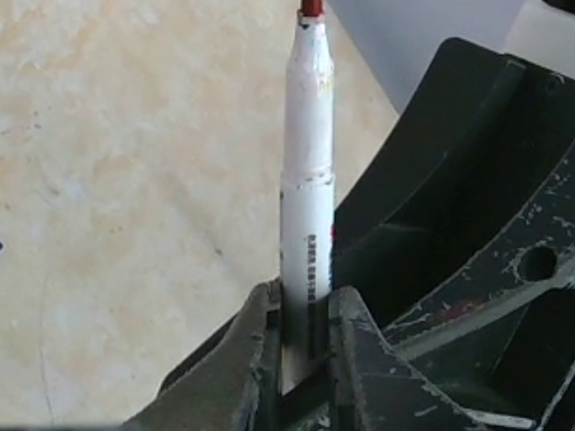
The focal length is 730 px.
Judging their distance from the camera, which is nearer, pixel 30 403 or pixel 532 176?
pixel 532 176

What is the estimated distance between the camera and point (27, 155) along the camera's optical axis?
16.26 inches

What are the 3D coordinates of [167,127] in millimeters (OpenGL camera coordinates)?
(-81, 59, -492)

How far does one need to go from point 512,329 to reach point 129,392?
0.939 feet

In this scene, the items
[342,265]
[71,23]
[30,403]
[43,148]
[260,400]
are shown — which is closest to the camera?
[260,400]

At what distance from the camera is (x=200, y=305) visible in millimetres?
466

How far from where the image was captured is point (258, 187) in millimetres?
534

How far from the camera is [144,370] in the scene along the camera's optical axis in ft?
1.39

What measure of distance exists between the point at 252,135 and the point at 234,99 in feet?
0.10

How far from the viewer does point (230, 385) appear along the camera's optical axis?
0.09 metres

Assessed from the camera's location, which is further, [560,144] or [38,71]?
[38,71]

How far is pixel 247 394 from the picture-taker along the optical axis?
9.1 centimetres

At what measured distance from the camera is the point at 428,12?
0.68 meters

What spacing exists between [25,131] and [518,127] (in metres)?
0.31

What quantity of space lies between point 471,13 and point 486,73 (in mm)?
519

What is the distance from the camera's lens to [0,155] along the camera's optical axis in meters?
0.40

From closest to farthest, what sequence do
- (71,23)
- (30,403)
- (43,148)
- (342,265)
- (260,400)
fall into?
(260,400), (342,265), (30,403), (43,148), (71,23)

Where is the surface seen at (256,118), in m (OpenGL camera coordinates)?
(-0.023, 0.074, -0.556)

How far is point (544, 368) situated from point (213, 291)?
32.5 centimetres

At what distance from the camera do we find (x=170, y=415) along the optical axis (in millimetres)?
84

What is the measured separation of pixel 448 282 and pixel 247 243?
0.36 metres

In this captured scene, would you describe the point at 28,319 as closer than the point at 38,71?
Yes

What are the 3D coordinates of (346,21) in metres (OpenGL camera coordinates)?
(0.059, 0.193, -0.723)
